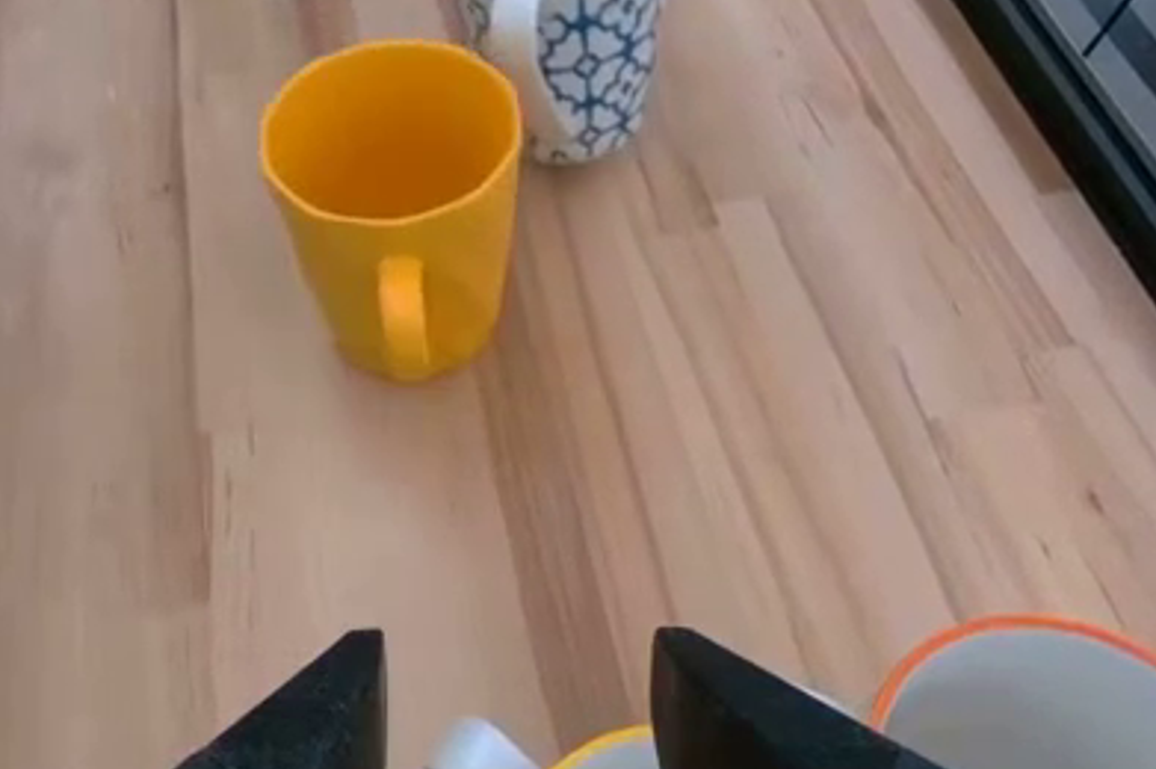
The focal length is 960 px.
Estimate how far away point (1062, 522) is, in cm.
34.8
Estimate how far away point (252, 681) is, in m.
0.337
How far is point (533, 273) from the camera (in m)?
0.414
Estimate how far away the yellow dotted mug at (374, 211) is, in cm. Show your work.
Real size: about 7.6 cm
Endpoints: (285, 211), (512, 211)
Size in the image = 512 - 285 = 227 px
Depth = focal length * real size / size in the image = 960 * 7.6 / 227 = 32.1 cm
